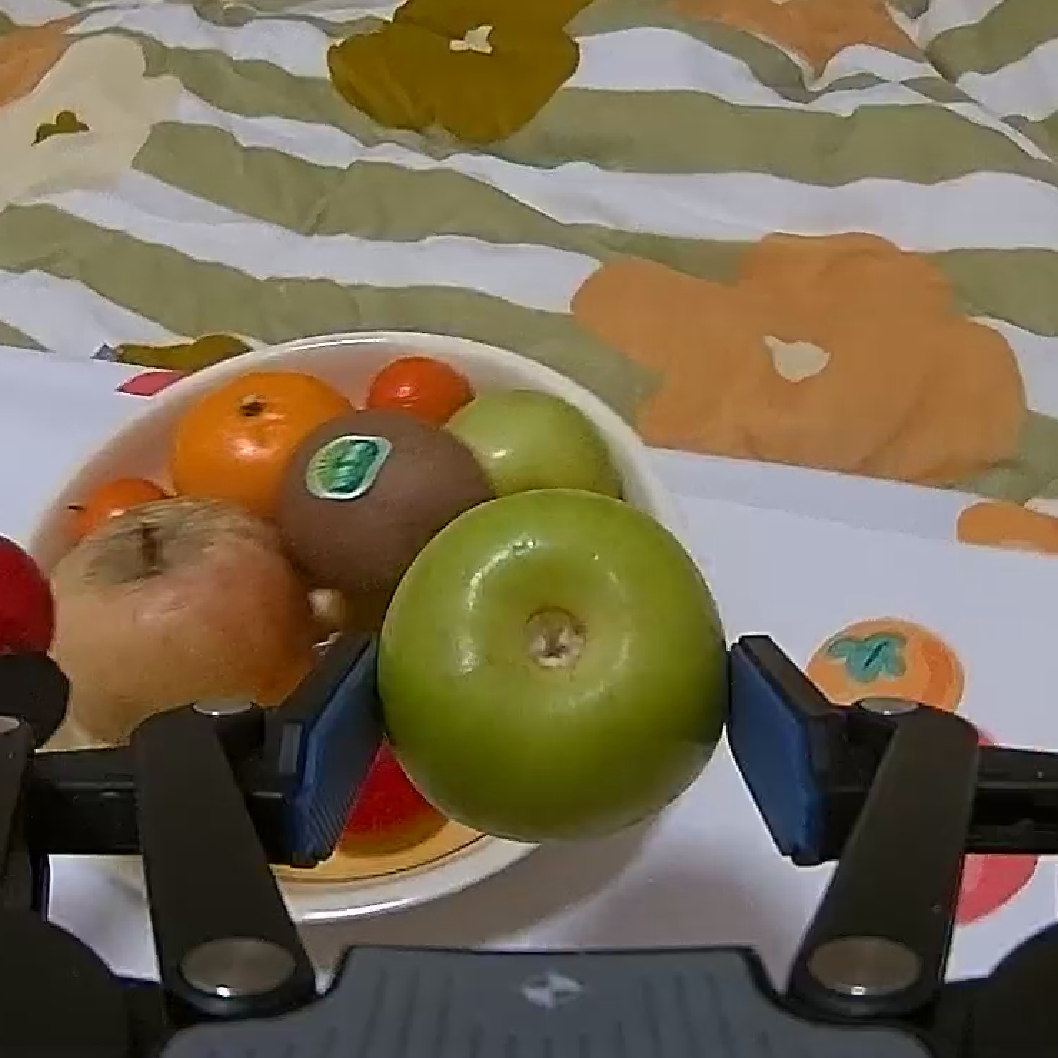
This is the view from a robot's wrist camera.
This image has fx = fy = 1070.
Let's figure out how wide the green apple at pixel [549, 638] is. In mm, please. Number only.
Answer: 44
Which of these two is further from the camera: the kiwi at pixel [375, 483], the green apple at pixel [549, 638]?
Answer: kiwi
